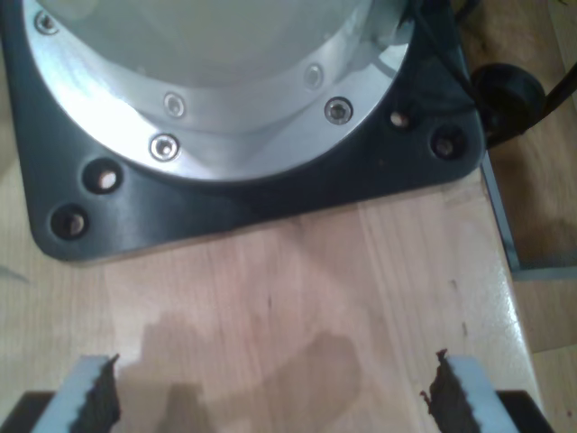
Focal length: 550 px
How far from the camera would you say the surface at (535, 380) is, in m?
0.174 m
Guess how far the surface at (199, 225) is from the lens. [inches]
6.8 in
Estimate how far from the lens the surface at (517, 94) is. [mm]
171 mm
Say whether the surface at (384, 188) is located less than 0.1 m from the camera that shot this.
no
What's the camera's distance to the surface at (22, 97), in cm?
17.6 cm
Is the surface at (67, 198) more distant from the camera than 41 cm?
no
